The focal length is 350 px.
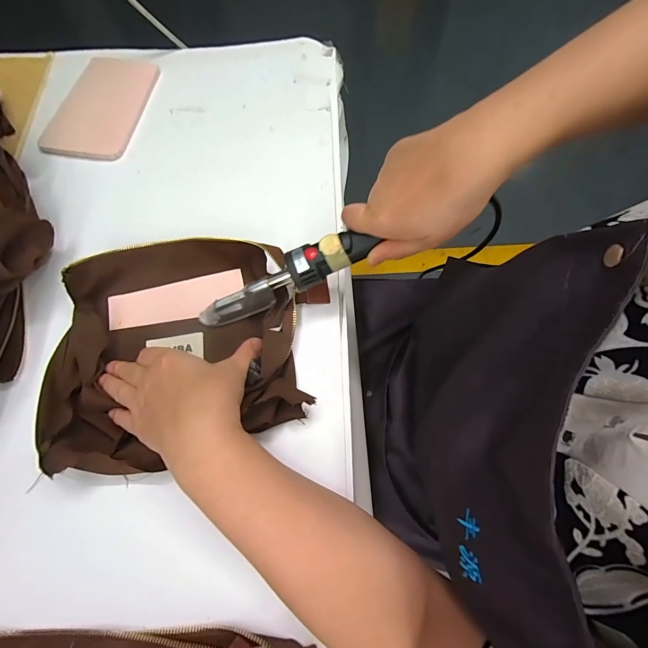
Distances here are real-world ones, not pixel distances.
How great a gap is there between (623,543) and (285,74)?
605 millimetres

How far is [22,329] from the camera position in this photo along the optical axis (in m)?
0.38

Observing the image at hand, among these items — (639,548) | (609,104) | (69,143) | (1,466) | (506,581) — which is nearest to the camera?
(639,548)

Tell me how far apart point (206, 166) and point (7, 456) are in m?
0.39

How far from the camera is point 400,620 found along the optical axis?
0.731 feet

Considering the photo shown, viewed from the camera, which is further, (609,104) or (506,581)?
(609,104)

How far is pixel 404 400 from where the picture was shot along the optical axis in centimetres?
37.9

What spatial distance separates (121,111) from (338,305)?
0.42 metres

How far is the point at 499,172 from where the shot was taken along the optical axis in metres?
0.25

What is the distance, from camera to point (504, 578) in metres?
0.19

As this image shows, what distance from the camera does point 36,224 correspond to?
1.160 feet

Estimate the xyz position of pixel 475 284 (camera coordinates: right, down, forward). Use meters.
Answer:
(0.130, -0.034, 0.302)

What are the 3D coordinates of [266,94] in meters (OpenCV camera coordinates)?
(-0.081, -0.323, 0.494)

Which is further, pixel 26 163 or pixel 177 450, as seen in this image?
pixel 26 163

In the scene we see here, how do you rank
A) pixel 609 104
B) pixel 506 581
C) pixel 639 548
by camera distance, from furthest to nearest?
pixel 609 104 → pixel 506 581 → pixel 639 548

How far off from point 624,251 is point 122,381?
0.38 metres

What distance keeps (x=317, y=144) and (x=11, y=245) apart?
0.36 m

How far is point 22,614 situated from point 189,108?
57.5cm

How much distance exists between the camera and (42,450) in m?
0.29

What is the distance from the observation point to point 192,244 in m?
0.39

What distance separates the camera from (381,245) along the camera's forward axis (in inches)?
11.92

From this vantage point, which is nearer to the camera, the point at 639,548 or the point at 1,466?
the point at 639,548

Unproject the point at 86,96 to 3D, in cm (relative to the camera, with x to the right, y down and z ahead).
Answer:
(-32.3, -30.9, 47.6)
